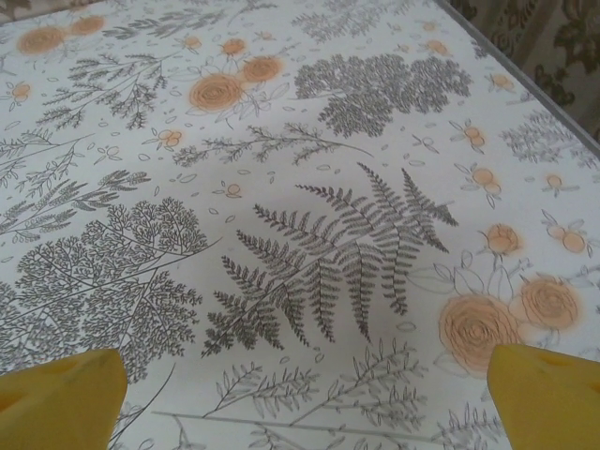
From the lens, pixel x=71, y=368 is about 7.9 cm away.
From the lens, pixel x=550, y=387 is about 7.2 cm away.
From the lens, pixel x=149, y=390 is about 17.3 cm away.
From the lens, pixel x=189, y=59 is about 29.8 cm away.
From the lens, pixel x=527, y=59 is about 33.2 cm away.
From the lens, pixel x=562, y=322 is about 18.2 cm away.
